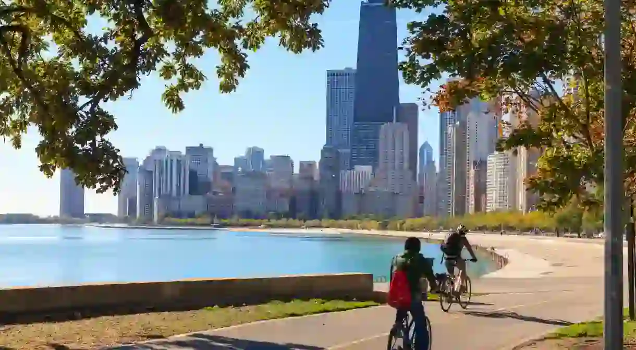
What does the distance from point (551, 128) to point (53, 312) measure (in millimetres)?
7677

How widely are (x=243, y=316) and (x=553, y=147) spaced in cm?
532

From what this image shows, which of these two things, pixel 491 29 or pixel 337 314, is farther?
pixel 337 314

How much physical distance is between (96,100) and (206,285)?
15.3ft

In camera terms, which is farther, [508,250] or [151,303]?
[508,250]

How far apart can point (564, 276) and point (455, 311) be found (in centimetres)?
1653

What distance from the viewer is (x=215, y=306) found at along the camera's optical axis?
13469mm

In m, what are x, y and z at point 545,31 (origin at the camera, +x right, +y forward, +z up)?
(2.72, 9.38, 1.72)

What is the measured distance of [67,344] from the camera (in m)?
9.38

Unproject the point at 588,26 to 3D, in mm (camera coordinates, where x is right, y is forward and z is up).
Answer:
(3478, 10055, 1901)

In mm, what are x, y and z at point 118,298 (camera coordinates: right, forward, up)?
(-3225, 12664, -1990)

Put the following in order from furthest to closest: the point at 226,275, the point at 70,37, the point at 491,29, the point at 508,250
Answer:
the point at 508,250, the point at 226,275, the point at 70,37, the point at 491,29

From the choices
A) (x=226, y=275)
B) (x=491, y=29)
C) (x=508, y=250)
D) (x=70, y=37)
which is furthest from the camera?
(x=508, y=250)

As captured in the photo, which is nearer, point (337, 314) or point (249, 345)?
point (249, 345)

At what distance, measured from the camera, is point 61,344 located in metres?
9.38

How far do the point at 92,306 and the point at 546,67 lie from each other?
7.71 m

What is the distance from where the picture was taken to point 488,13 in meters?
9.28

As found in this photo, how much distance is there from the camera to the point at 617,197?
6336 millimetres

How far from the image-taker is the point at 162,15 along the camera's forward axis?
32.7ft

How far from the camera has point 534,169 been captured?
48.6 ft

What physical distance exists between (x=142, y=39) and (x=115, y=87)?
779 millimetres

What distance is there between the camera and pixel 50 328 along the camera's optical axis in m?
10.5

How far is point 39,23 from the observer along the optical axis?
11.7 meters
